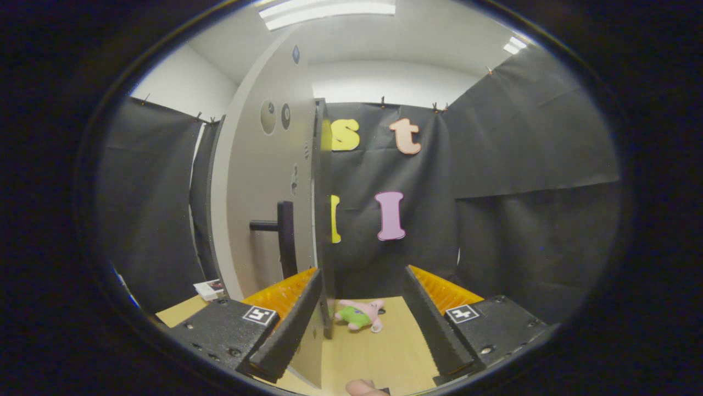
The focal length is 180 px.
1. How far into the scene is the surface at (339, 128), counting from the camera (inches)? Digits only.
41.5
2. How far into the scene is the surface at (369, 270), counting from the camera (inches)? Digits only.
41.0
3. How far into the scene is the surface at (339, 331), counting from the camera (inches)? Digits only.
21.8
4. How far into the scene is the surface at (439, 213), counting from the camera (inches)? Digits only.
40.7
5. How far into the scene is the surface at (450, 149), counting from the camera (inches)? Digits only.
40.7
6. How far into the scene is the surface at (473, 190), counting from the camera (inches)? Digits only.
33.8
